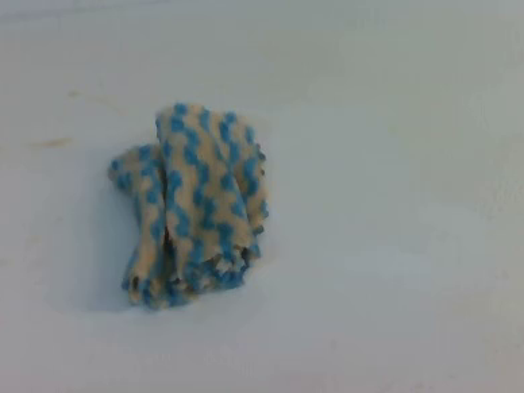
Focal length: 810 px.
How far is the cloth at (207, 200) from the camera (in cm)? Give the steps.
Physical size ≈ 6.4 cm
Edge pixels: (135, 209), (265, 194)
Apparent size = √((265 - 135)² + (209 - 194)²) = 131 px
Depth = focal length · physical size / apparent size = 810 · 6.4 / 131 = 39.6 cm
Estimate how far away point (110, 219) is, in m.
0.419
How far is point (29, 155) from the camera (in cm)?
46.7
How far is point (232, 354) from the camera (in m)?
0.350
